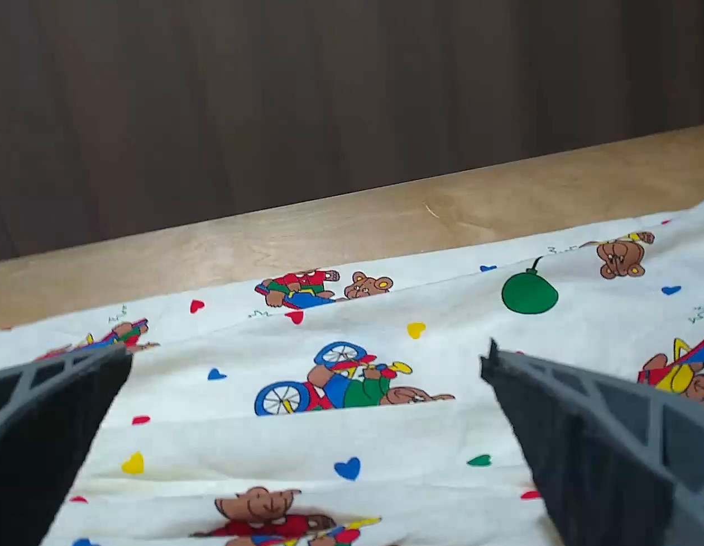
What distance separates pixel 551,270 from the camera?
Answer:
Maybe 0.281 m.
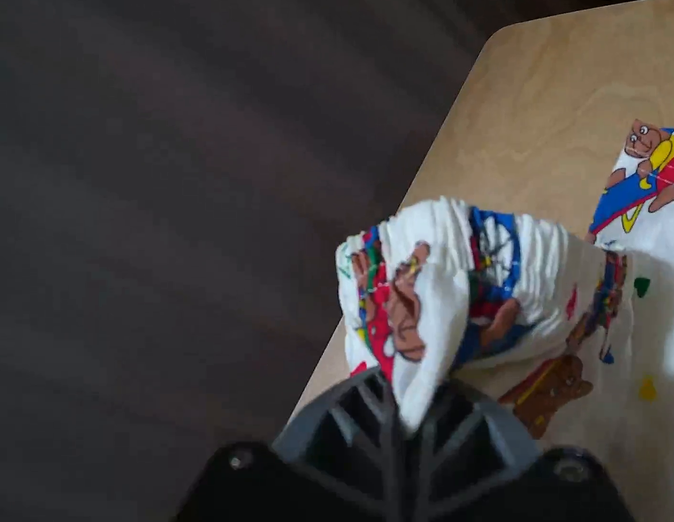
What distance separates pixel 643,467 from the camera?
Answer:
Maybe 0.156 m.
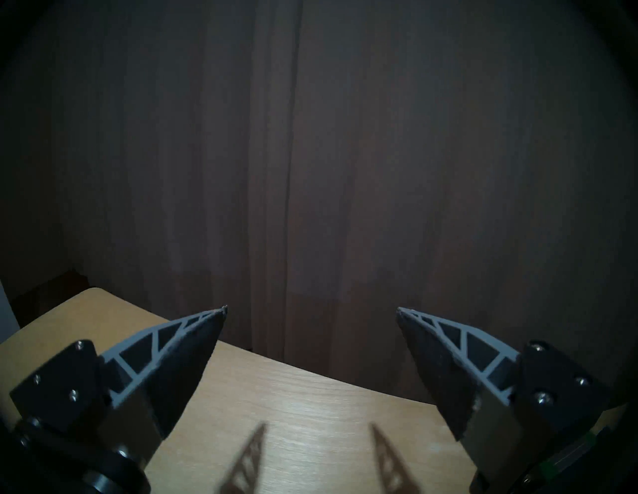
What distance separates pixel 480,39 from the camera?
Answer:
Maybe 0.448 m.
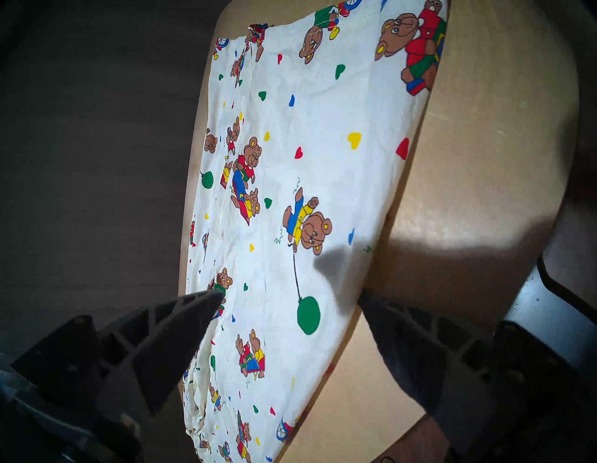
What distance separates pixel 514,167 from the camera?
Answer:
Maybe 0.066 m.
